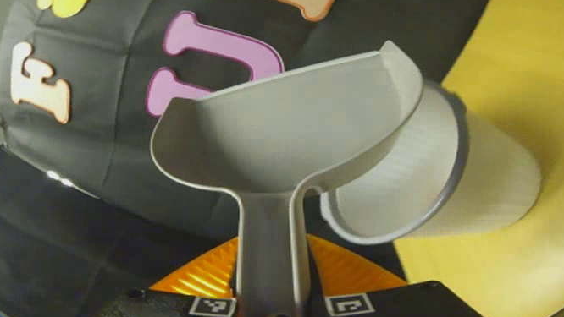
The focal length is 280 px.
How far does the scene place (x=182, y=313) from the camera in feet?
0.213

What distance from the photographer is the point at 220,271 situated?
0.099 metres

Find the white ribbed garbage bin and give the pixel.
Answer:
(456, 182)

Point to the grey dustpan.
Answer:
[285, 136]

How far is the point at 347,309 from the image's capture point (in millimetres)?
68

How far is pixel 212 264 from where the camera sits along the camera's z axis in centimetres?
10.3

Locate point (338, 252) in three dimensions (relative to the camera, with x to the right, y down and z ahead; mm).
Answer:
(25, 48, 110)

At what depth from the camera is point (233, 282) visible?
94 millimetres

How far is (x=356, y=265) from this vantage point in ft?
0.324

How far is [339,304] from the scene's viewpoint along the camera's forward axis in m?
0.070

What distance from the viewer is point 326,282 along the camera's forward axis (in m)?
0.090

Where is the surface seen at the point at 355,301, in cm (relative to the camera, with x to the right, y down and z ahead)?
(2.3, 5.2, 7.1)
